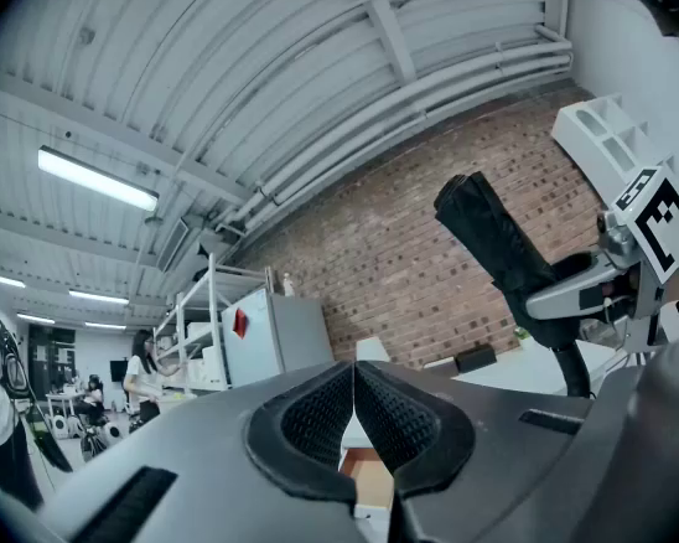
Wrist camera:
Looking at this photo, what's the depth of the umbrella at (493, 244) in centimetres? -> 14.9 cm
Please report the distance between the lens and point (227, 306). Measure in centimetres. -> 144.3 cm
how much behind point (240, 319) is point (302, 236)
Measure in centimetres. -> 72.1 cm
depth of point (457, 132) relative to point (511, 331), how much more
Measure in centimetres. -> 32.4 cm
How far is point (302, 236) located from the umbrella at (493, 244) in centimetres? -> 170.6 cm
